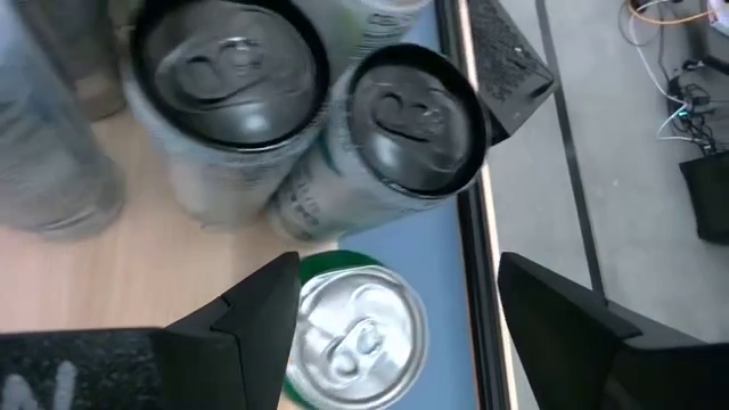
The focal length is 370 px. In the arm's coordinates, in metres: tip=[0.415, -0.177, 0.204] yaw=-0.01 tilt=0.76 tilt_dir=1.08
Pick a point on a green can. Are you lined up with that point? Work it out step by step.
Green can: at (354, 330)
Spot straight below the gripper: (361, 280)
Gap right in the image ≈ -0.003 m
Gap up in the image ≈ -0.018 m
Image right, in the arm's axes = (cos(yaw), sin(yaw)) = (cos(-0.01), sin(-0.01)) = (1.000, -0.010)
Image up, in the arm's axes = (-sin(yaw), cos(yaw)) = (0.010, 1.000)
Move = gap right × image right + gap up × image up = -0.003 × (1.000, -0.010) + (-0.018) × (0.010, 1.000) = (-0.003, -0.018) m
New position = tip + move = (0.415, -0.177) + (-0.003, -0.018) = (0.412, -0.195) m
Length of the move = √((-0.003)² + (-0.018)²) = 0.018 m
Lined up (within 0.02 m)? 0.018 < 0.02, so yes
